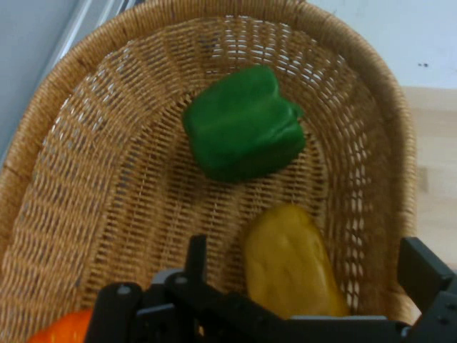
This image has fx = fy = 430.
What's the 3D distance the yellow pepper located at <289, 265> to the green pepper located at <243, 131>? About 9.4 cm apart.
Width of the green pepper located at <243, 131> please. Around 7.9 cm, I'd say.
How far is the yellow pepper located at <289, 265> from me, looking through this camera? Roughly 28.1 cm.
